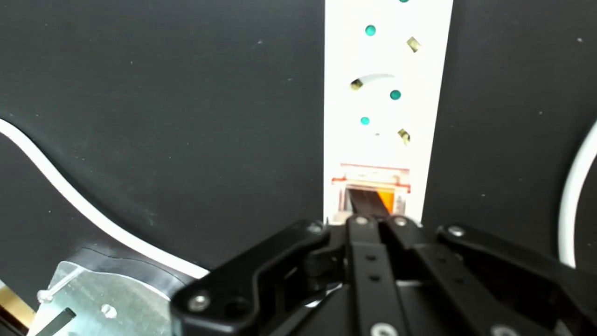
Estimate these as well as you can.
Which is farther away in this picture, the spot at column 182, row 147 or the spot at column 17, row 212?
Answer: spot at column 17, row 212
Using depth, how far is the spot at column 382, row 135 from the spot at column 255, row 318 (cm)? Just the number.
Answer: 11.3
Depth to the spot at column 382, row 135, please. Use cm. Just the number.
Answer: 17.1
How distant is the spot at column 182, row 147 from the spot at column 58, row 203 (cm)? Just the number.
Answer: 14.7
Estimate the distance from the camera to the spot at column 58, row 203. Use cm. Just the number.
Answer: 29.6
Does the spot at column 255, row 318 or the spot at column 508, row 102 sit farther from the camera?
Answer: spot at column 508, row 102
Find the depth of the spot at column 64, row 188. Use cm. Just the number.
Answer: 26.9
